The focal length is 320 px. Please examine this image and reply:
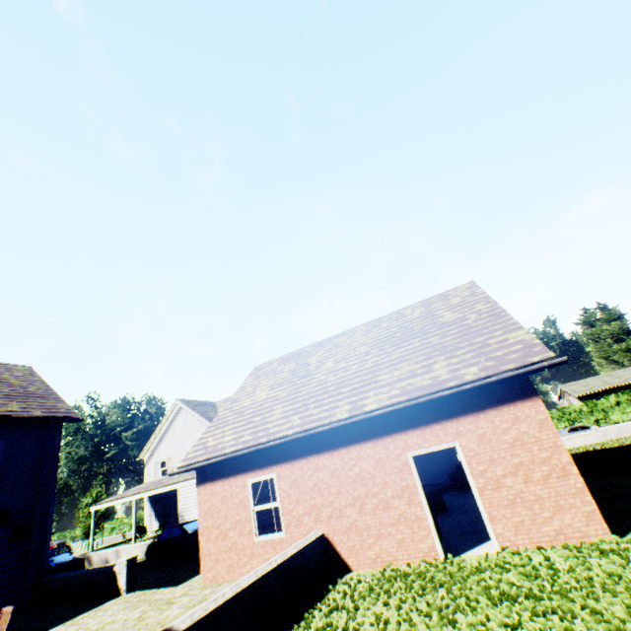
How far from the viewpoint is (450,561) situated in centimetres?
653

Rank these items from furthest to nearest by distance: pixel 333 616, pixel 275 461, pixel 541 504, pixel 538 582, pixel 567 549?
pixel 275 461 > pixel 541 504 > pixel 567 549 > pixel 333 616 > pixel 538 582

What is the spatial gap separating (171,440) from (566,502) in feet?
107

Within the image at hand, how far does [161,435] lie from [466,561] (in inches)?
1280

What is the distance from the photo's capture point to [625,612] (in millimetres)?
3740

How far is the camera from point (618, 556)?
16.6 ft

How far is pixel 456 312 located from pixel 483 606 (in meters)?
8.34

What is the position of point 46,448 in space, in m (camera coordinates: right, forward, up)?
(-11.87, 13.94, -5.86)

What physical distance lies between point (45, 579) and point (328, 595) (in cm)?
1282

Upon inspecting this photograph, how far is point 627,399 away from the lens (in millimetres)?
38656

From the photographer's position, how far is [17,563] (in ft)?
39.1

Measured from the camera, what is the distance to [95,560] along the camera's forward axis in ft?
73.7

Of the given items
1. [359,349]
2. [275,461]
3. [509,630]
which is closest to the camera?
[509,630]

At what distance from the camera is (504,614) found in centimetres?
433

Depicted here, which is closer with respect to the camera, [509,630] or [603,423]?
[509,630]

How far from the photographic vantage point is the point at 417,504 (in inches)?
293

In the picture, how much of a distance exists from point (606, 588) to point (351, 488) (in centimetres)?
501

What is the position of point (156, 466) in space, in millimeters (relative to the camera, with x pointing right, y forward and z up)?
(-15653, 31016, -14878)

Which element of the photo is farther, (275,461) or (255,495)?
(255,495)

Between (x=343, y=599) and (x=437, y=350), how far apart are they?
6.37 m

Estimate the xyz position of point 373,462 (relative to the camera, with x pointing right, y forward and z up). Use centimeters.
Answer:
(149, 814, -380)

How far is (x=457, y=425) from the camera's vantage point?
7539 mm

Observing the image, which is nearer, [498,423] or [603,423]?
[498,423]
